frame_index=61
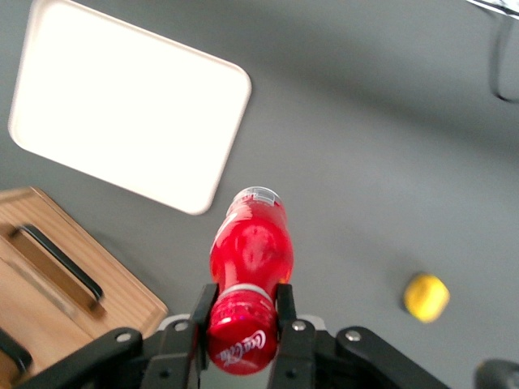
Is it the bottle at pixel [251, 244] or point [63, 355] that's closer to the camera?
bottle at pixel [251, 244]

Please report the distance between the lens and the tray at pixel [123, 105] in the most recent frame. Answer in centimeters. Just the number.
53.7

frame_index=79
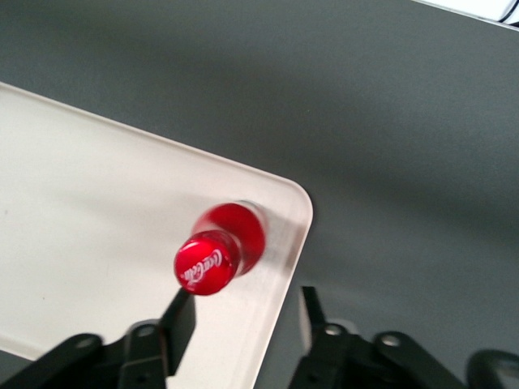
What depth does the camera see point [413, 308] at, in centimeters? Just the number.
33.0

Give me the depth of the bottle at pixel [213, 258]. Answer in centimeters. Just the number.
14.1

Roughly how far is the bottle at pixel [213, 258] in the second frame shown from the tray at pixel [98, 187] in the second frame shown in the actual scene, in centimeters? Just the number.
24.9

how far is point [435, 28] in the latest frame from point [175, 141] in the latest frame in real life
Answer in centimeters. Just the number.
29.8

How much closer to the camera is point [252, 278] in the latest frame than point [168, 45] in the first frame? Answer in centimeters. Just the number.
18.4

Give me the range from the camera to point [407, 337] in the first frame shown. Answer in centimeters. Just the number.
57.8

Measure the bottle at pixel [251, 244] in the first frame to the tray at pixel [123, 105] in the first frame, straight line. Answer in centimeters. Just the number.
48.5

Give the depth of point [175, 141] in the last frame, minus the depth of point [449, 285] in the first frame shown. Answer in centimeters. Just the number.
-22.6

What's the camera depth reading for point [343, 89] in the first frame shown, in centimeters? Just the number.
51.3

